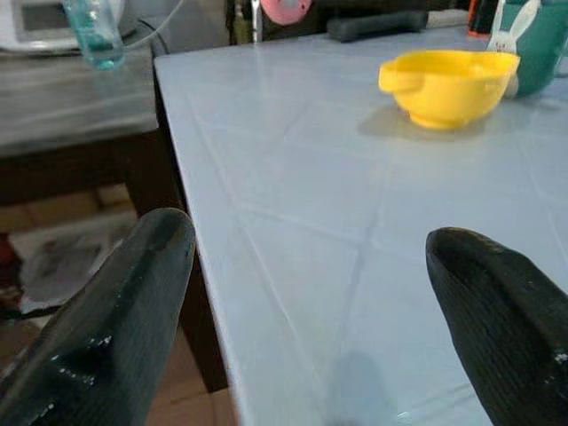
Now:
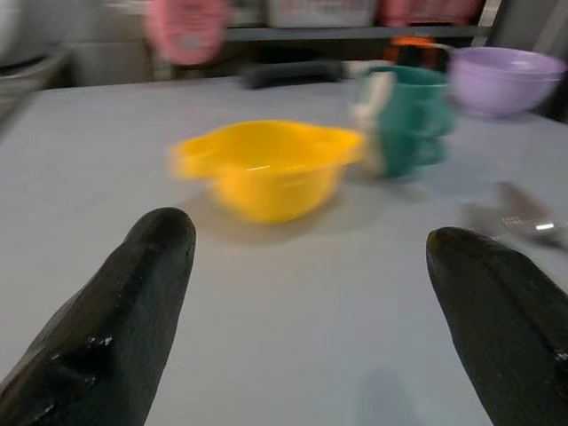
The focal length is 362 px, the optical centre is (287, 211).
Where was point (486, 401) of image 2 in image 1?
on the gripper
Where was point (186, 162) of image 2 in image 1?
[393, 79]
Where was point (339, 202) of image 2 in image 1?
[491, 115]
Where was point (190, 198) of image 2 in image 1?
[368, 118]
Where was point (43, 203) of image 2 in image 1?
[251, 129]
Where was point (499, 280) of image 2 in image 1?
on the gripper
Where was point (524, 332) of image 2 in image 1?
on the gripper
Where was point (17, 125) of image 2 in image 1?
[168, 82]
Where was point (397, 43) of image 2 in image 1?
out of view
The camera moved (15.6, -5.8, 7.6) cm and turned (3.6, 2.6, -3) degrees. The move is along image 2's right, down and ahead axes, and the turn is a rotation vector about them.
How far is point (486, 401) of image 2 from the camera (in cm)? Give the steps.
Same point in image 1: it moves with the camera, so can't triangulate
Depth ≈ 7.3 cm
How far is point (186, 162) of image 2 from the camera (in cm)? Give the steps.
Same point in image 1: (393, 79)
Lens distortion: small
Corrected for the turn = (393, 79) rotated by (-3.6, -2.6, 3) degrees = (379, 111)
Parallax in x = 379 - 186 = 193 px
Pixels from centre = 379 - 287 = 92 px
Depth = (focal length × move right - pixels from centre × move ahead) / parallax = (362 × 15.6 - 92 × 7.6) / 193 = (5647.2 - 699.2) / 193 = 4948 / 193 = 25.6 cm
